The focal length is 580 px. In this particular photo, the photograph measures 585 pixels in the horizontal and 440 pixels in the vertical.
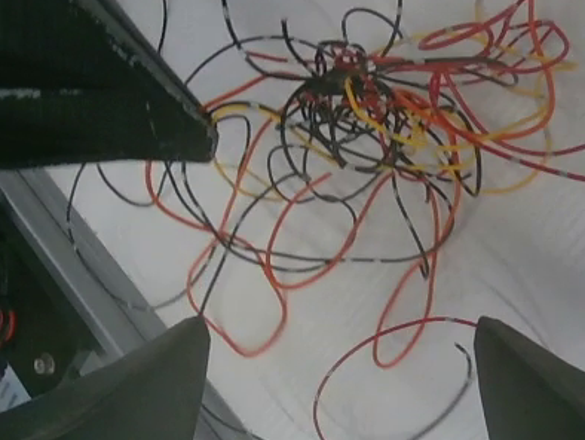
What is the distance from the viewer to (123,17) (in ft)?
0.58

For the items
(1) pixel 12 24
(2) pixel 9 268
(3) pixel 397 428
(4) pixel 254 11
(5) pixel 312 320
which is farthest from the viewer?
(2) pixel 9 268

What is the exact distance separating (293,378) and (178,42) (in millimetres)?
187

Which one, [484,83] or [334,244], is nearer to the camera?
[484,83]

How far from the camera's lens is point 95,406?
0.294 ft

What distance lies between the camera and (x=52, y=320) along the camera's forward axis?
371 millimetres

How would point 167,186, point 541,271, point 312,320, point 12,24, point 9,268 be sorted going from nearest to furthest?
point 12,24 → point 541,271 → point 312,320 → point 167,186 → point 9,268

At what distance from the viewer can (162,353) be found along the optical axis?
0.386 feet

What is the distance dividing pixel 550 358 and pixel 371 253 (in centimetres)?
14.8

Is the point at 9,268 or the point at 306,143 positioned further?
the point at 9,268

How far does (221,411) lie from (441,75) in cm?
20.1

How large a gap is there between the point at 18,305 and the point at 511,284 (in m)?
0.32

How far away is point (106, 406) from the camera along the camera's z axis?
0.09 metres

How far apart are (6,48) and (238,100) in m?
0.15

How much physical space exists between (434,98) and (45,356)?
290 mm

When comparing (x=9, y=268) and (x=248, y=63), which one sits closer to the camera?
(x=248, y=63)

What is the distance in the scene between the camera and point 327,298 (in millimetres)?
268

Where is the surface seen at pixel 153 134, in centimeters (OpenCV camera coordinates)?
(-4.4, -2.7, 19.5)

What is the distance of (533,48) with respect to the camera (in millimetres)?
216

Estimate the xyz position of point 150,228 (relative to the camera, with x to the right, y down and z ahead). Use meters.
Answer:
(-0.079, 0.005, 0.337)

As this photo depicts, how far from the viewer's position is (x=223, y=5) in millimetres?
305

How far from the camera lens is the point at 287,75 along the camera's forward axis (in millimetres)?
282

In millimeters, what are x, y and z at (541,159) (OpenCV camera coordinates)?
(94, -23, 214)
